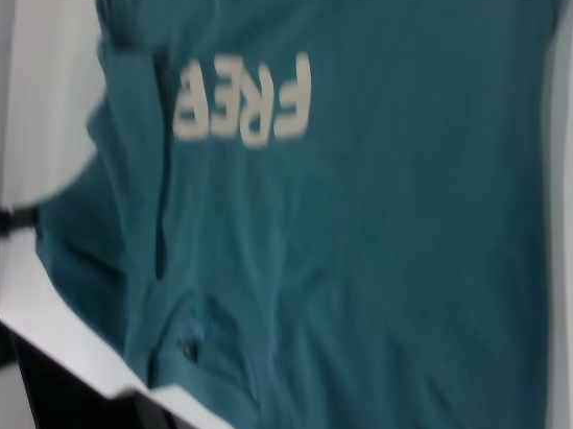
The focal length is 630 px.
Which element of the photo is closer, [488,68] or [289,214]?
[488,68]

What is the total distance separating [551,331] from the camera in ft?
0.845

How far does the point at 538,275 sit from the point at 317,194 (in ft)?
0.445

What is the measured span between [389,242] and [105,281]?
341mm

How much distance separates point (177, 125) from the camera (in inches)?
19.25

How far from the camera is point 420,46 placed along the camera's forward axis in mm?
299

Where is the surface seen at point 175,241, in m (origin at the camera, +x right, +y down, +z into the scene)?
(-0.085, 0.021, 0.488)

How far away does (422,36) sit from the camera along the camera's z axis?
29.9 centimetres

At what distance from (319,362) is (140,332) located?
22.3 centimetres

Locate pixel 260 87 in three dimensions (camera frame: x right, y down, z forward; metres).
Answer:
(-0.017, -0.082, 0.408)

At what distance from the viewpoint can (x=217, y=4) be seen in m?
0.441

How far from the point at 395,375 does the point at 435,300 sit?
0.154 ft

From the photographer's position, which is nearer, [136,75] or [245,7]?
[245,7]

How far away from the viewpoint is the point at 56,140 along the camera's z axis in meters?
0.733

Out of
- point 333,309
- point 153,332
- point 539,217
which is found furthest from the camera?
point 153,332

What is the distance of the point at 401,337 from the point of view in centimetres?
30.9

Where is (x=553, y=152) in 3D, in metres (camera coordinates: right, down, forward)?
(0.108, -0.025, 0.257)

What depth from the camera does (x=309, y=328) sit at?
0.362 metres

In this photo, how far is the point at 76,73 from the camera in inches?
27.07

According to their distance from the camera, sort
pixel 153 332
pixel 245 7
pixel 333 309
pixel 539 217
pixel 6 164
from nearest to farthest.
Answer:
pixel 539 217, pixel 333 309, pixel 245 7, pixel 153 332, pixel 6 164

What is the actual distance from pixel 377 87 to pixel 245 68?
127mm

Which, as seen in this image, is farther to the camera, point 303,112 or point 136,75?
point 136,75

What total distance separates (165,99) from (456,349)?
0.317 meters
